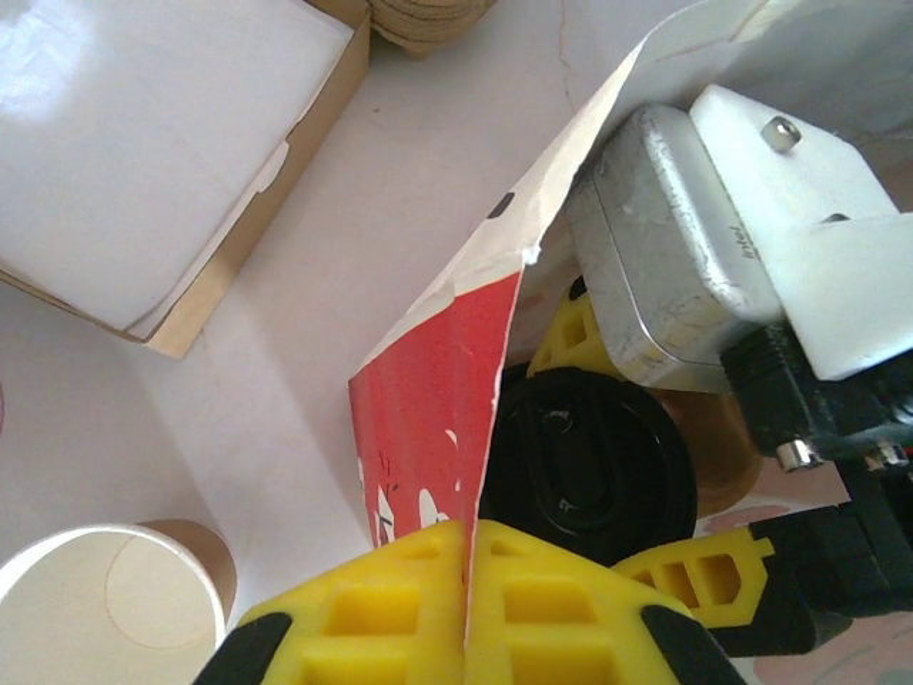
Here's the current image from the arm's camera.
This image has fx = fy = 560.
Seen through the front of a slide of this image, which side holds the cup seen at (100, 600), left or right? left
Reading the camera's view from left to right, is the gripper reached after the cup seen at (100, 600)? yes
